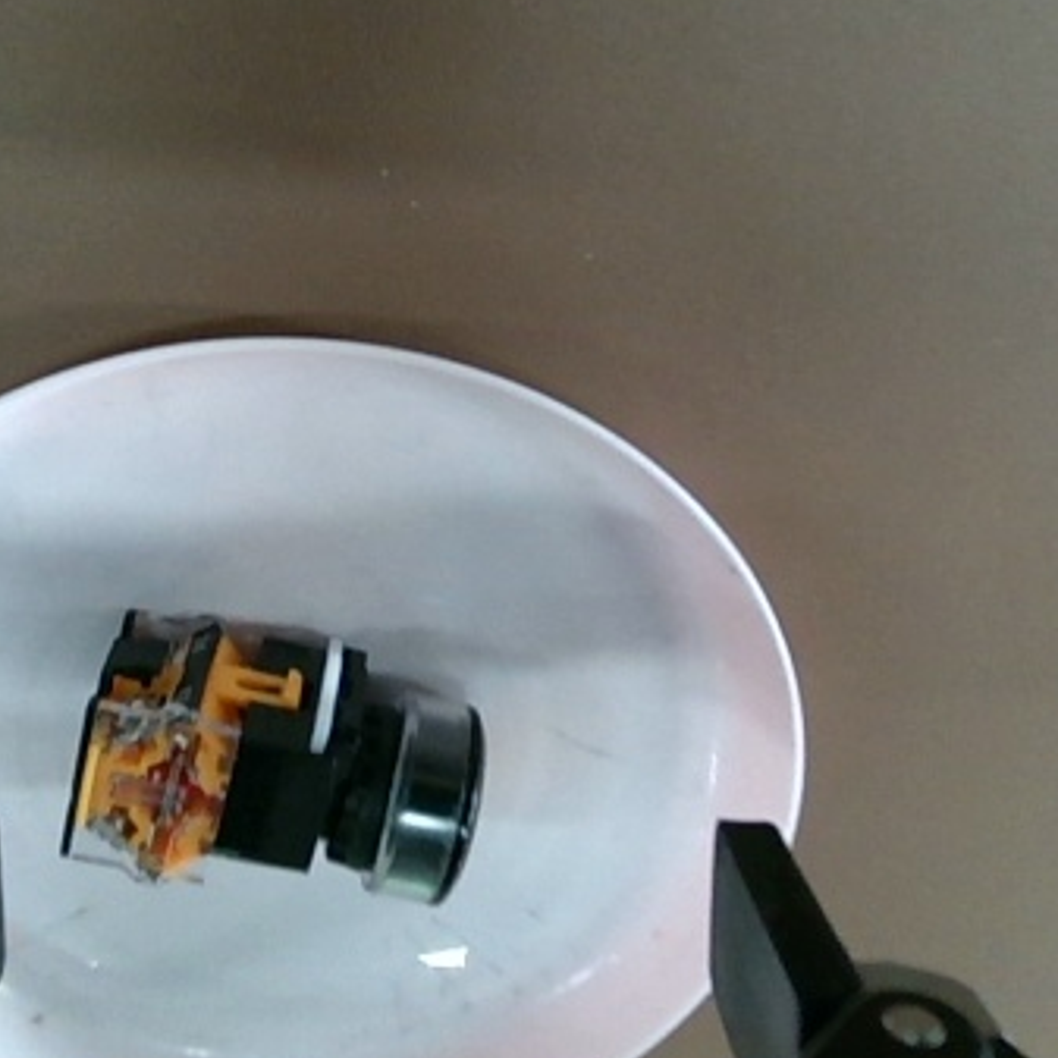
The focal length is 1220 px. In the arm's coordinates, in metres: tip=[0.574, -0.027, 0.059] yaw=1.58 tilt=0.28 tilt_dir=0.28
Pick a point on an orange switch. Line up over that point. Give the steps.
Orange switch: pixel (259, 755)
Where the gripper would land: (358, 617)
Error right in the image ≈ -0.017 m
Error up in the image ≈ -0.010 m
Image right, in the arm's axes = (cos(yaw), sin(yaw)) = (cos(1.58), sin(1.58)) = (-0.009, 1.000)
Image up, in the arm's axes = (-sin(yaw), cos(yaw)) = (-1.000, -0.009)
Move = error right × image right + error up × image up = -0.017 × (-0.009, 1.000) + (-0.010) × (-1.000, -0.009) = (0.010, -0.017) m
Target = tip + move = (0.574, -0.027) + (0.010, -0.017) = (0.584, -0.044) m
Distance to move = √(0.010² + (-0.017)²) = 0.01972 m
Lined up before moving (within 0.02 m)? 0.01972 < 0.02, so yes
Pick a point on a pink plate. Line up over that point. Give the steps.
Pink plate: pixel (472, 478)
Where the gripper would land: (358, 617)
Error right in the image ≈ 0.020 m
Error up in the image ≈ 0.028 m
Image right, in the arm's axes = (cos(yaw), sin(yaw)) = (cos(1.58), sin(1.58)) = (-0.009, 1.000)
Image up, in the arm's axes = (-sin(yaw), cos(yaw)) = (-1.000, -0.009)
Move = error right × image right + error up × image up = 0.020 × (-0.009, 1.000) + 0.028 × (-1.000, -0.009) = (-0.028, 0.020) m
Target = tip + move = (0.574, -0.027) + (-0.028, 0.020) = (0.546, -0.007) m
Distance to move = √((-0.028)² + 0.020²) = 0.034 m
Lined up before moving (within 0.02 m)? 0.034 ≥ 0.02, so no
